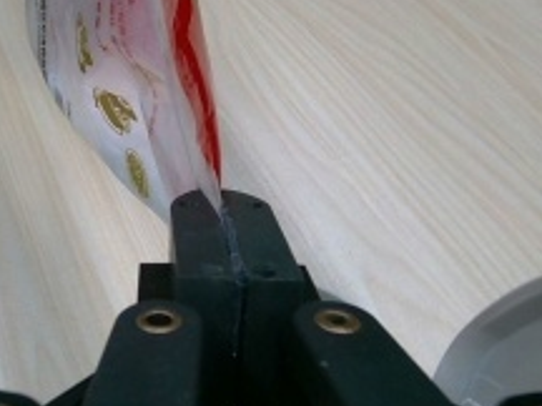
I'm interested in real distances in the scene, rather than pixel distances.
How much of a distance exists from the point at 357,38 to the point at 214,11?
0.357ft

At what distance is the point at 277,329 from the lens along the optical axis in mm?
81

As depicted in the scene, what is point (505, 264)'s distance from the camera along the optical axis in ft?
1.085

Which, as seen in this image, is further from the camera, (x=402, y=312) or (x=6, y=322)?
(x=402, y=312)

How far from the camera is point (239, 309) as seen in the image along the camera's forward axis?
81 mm

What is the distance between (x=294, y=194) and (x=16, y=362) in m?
0.186

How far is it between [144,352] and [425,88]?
365mm

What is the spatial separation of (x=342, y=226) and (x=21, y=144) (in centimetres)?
21.1

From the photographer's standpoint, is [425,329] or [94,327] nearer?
[94,327]

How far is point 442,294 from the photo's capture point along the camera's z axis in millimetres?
317

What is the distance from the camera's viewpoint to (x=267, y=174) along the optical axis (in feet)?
1.135

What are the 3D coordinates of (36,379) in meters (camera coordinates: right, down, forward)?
(-0.120, 0.091, 0.264)

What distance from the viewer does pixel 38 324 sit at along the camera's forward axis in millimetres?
278

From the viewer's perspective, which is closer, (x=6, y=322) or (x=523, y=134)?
(x=6, y=322)

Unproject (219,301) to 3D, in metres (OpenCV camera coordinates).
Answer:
(-0.008, 0.015, 0.080)

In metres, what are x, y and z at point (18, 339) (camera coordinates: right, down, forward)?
(-0.134, 0.074, 0.272)

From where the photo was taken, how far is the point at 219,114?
367mm

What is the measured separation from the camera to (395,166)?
35.9 centimetres

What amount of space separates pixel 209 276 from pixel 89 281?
0.773ft

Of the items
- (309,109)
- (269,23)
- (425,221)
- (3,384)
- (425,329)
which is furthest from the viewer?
(269,23)

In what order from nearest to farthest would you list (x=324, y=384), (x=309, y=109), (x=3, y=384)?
(x=324, y=384) < (x=3, y=384) < (x=309, y=109)

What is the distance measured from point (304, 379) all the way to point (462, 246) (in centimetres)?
28.3

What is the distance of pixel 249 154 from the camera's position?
1.155ft
